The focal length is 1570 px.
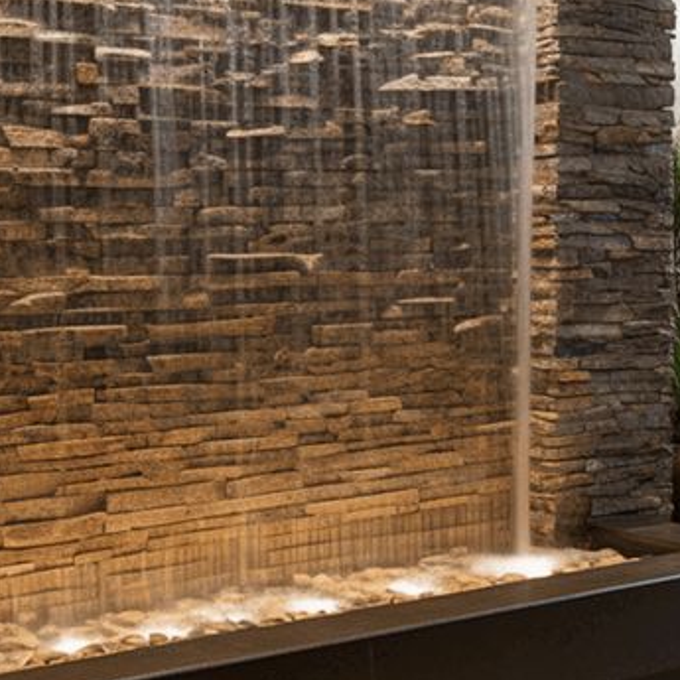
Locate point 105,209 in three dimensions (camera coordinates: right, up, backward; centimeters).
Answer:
(-58, 32, -387)

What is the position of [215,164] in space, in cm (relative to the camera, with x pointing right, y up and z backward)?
(-32, 45, -405)

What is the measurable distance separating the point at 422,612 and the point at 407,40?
164 centimetres

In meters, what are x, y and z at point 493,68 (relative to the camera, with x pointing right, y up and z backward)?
(0.44, 0.78, -4.54)

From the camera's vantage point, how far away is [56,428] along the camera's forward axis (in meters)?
3.85

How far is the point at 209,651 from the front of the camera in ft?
10.7

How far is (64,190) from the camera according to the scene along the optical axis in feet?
12.4

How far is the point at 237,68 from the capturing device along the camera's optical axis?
4066mm

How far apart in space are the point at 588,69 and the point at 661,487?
1.29m

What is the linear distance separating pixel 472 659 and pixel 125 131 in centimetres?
151

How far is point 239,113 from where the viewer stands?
4085mm

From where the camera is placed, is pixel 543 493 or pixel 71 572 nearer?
pixel 71 572

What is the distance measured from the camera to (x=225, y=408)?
417 cm

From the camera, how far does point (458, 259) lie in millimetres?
4536

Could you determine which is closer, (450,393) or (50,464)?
(50,464)

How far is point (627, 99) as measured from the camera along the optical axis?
4738mm

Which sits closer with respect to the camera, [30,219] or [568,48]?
[30,219]

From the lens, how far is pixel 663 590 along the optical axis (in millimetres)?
3991

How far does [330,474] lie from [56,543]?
856 mm

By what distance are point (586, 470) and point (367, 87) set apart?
4.29 feet

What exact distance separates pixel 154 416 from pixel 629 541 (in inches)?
55.8
